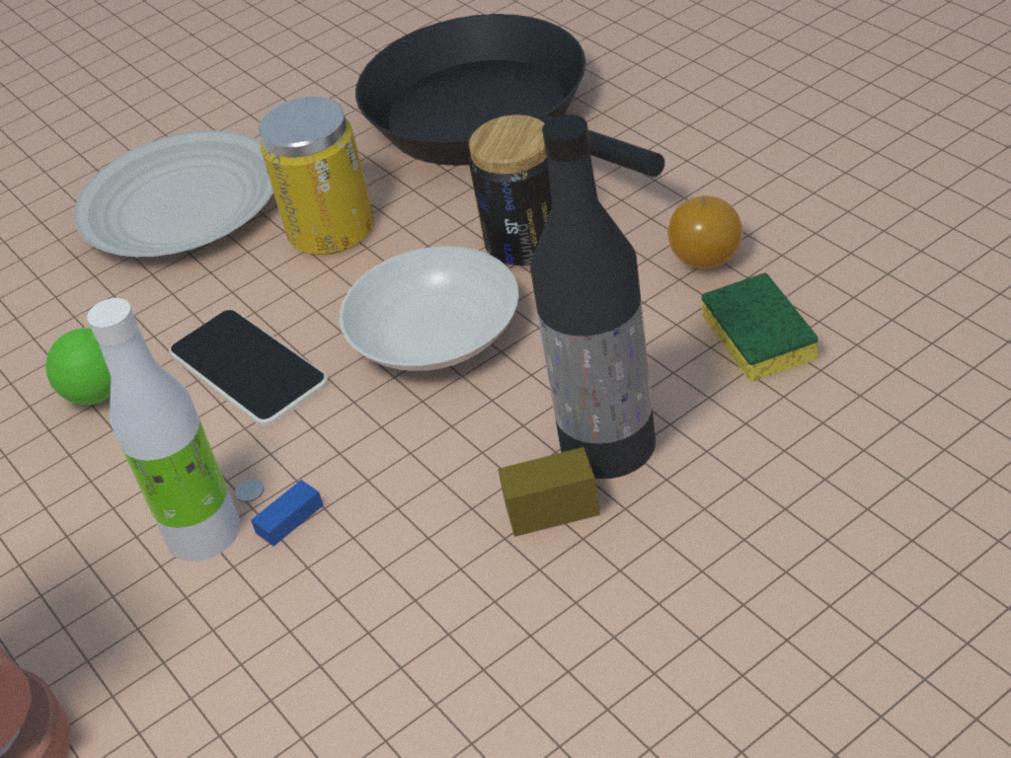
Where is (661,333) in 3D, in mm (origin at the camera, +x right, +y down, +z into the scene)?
(133, -39, 1262)

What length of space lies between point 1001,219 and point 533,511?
0.522 meters

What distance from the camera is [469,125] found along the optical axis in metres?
1.527

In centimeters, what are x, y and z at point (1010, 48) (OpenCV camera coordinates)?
(51.1, -33.4, 149.6)

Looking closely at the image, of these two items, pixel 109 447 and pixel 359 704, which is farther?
pixel 109 447

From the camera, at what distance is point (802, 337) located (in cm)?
119.7

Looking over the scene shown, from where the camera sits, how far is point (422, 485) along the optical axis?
117.3cm

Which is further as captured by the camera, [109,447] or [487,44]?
[487,44]

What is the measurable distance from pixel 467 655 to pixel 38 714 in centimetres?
29.8

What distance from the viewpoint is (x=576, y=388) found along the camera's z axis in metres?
1.087

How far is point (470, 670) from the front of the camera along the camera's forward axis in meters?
1.037

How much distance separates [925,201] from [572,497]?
47.7cm

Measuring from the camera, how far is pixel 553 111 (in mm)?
1453

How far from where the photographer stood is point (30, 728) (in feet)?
3.315

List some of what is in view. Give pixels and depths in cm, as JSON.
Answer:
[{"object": "jar", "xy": [510, 186], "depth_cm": 128.6}]

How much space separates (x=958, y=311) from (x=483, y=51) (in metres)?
0.631

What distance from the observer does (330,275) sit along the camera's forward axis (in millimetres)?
1385
